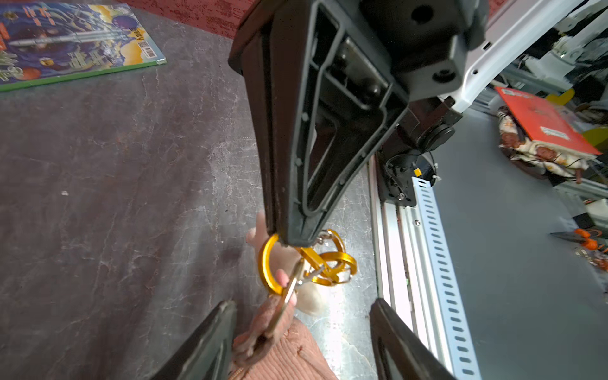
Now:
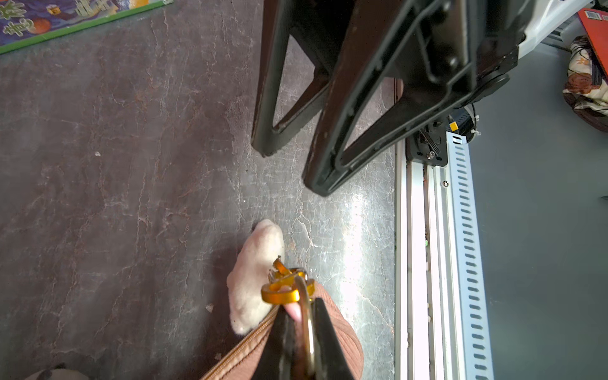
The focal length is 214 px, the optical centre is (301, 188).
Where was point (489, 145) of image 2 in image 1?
[450, 188]
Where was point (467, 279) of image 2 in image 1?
[451, 319]
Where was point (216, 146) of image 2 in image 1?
[196, 187]
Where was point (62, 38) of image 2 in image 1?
[50, 85]
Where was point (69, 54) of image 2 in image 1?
[54, 99]
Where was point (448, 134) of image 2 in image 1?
[414, 179]
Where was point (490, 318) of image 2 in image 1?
[479, 360]
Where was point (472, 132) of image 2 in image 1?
[434, 177]
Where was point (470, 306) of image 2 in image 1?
[458, 348]
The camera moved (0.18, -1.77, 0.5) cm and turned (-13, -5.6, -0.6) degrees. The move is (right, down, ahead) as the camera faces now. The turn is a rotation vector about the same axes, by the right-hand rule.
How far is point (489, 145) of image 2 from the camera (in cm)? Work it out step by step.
In image 1: (450, 188)
Lens distortion: small
Corrected for the turn = (450, 188) rotated by (13, 5.6, 0.6) degrees = (488, 138)
Parallax in y = 138 - 145 = -7 px, too small to triangulate
Depth: about 39.3 cm
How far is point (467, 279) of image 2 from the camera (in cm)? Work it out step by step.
In image 1: (451, 319)
Lens distortion: small, but non-square pixels can throw off triangulation
Depth: about 30.9 cm
